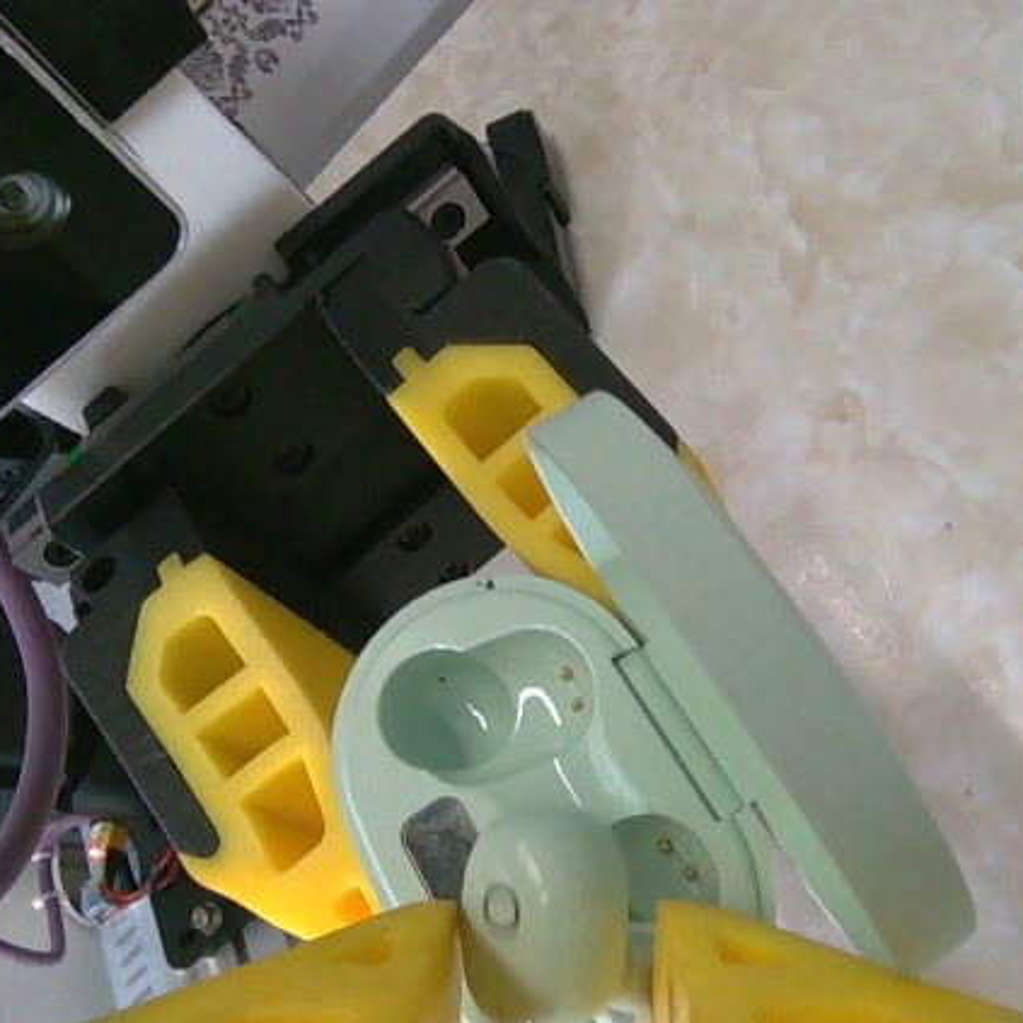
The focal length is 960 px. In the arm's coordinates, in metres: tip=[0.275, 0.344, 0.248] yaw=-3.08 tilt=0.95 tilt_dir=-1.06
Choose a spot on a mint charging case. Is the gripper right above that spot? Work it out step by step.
Mint charging case: at (397, 801)
Where the gripper would land: (560, 950)
Error right in the image ~ -0.021 m
Error up in the image ~ 0.016 m
Image right, in the arm's axes = (cos(yaw), sin(yaw)) = (cos(-3.08), sin(-3.08)) = (-0.998, -0.062)
Image up, in the arm's axes = (-sin(yaw), cos(yaw)) = (0.062, -0.998)
Move = error right * image right + error up * image up = -0.021 * (-0.998, -0.062) + 0.016 * (0.062, -0.998) = (0.022, -0.015) m
Goal = tip + move = (0.275, 0.344) + (0.022, -0.015) = (0.297, 0.329) m
Distance to move = sqrt(0.022**2 + (-0.015)**2) = 0.027 m
Lined up (within 0.02 m)? 0.027 >= 0.02, so no
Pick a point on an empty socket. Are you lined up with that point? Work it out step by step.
Empty socket: at (460, 712)
Where the gripper would land: (560, 950)
Error right in the image ~ -0.016 m
Error up in the image ~ 0.027 m
Image right, in the arm's axes = (cos(yaw), sin(yaw)) = (cos(-3.08), sin(-3.08)) = (-0.998, -0.062)
Image up, in the arm's axes = (-sin(yaw), cos(yaw)) = (0.062, -0.998)
Move = error right * image right + error up * image up = -0.016 * (-0.998, -0.062) + 0.027 * (0.062, -0.998) = (0.018, -0.026) m
Goal = tip + move = (0.275, 0.344) + (0.018, -0.026) = (0.293, 0.318) m
Distance to move = sqrt(0.018**2 + (-0.026)**2) = 0.032 m
Lined up (within 0.02 m)? 0.032 >= 0.02, so no
